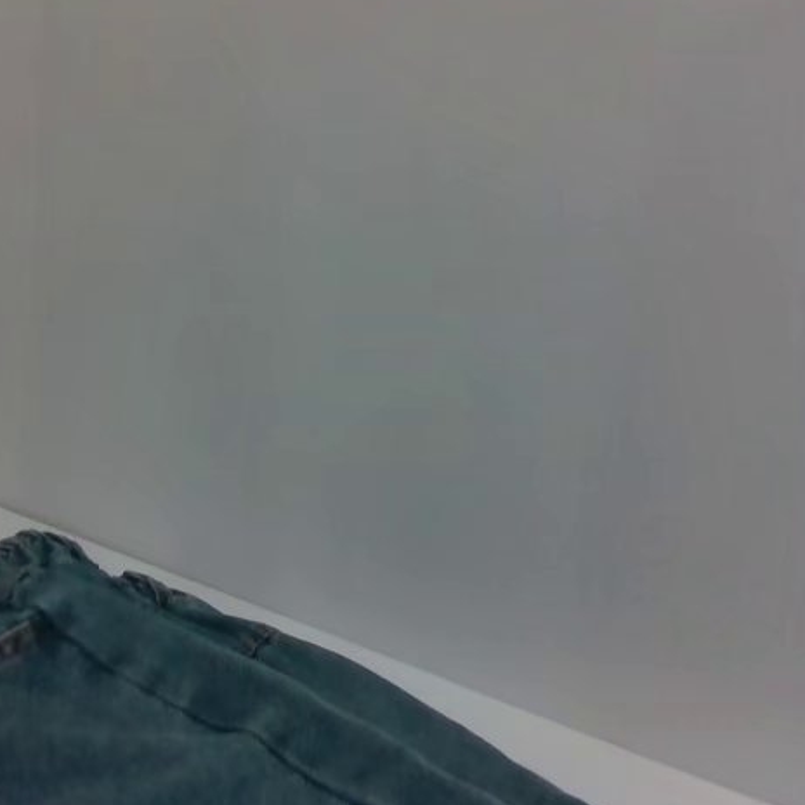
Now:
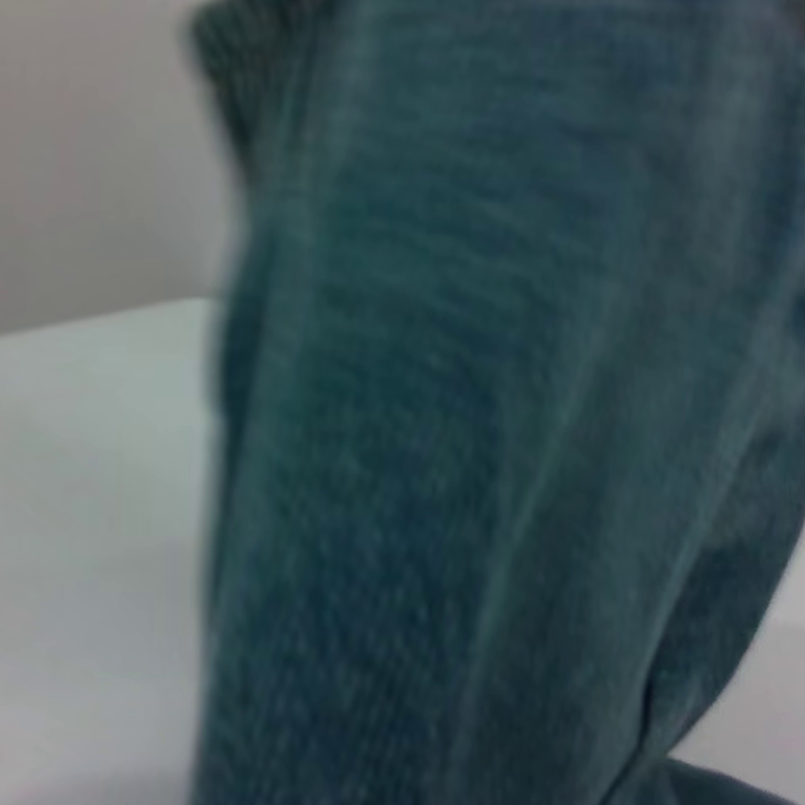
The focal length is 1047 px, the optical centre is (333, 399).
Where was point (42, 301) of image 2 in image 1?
out of view
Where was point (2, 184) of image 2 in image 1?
out of view
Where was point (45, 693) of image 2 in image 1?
out of view
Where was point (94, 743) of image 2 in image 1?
out of view
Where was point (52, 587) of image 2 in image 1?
out of view
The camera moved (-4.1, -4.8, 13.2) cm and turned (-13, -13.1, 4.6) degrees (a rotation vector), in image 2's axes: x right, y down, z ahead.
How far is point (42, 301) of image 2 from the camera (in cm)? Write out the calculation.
Match in image 1: out of view, so can't triangulate
Depth ≈ 80.3 cm
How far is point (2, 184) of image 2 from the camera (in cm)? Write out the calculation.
Match in image 1: out of view, so can't triangulate
Depth ≈ 78.1 cm
